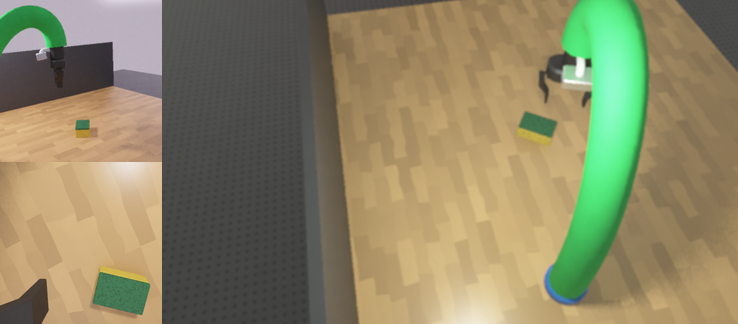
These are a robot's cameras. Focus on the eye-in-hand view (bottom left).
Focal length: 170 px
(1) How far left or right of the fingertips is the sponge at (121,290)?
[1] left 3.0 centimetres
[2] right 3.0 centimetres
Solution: [2]
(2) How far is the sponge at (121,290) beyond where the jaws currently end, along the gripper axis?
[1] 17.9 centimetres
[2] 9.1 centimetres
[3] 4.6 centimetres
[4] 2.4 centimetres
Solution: [1]
